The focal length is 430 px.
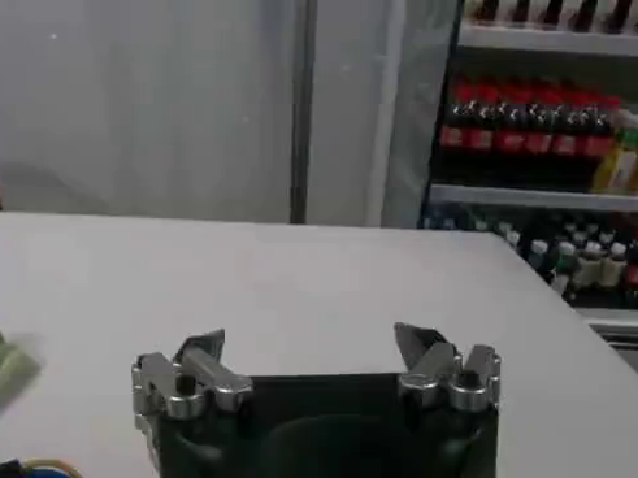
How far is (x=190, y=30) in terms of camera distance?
146.8cm

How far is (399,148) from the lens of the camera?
1.29m

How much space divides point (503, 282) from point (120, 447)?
17.98 inches

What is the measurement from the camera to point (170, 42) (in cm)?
148.1

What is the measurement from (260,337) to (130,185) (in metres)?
1.48

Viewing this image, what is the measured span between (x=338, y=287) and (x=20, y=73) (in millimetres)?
1610

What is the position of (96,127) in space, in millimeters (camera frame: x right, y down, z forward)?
(-837, -417, 1586)

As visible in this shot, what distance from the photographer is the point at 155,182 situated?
168.7 centimetres

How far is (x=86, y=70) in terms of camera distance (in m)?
1.50

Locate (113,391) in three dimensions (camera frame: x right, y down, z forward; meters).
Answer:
(-0.167, 0.124, 0.338)

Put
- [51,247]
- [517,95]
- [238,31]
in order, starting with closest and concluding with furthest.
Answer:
[51,247] < [517,95] < [238,31]

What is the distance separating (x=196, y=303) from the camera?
45.8cm

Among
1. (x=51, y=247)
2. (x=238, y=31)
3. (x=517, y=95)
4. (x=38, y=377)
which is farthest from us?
(x=238, y=31)

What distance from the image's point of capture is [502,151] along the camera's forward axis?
3.470 feet

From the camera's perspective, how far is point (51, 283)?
46.9 centimetres

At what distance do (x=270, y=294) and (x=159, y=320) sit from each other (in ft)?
0.41

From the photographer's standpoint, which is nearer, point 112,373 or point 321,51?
point 112,373

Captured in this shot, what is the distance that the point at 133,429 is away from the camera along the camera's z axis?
308 mm

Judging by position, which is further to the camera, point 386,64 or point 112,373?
point 386,64

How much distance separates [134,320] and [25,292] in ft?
0.45

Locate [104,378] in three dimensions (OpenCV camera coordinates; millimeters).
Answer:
(-180, 117, 349)

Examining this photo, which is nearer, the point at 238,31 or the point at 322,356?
the point at 322,356

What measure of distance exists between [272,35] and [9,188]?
120.3 cm
